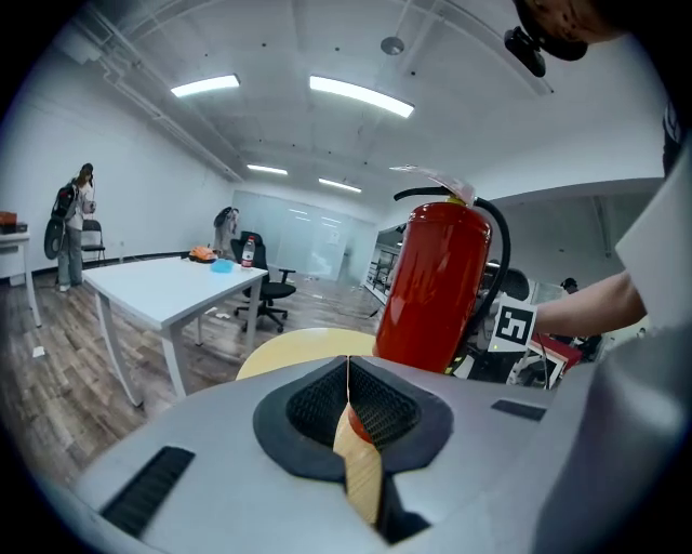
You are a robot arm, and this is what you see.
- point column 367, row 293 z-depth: 16 feet
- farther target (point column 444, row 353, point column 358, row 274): point column 358, row 274
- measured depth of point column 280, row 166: 16 feet
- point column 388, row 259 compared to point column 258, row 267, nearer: point column 258, row 267
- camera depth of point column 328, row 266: 19 feet
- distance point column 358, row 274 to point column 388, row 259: 4 feet
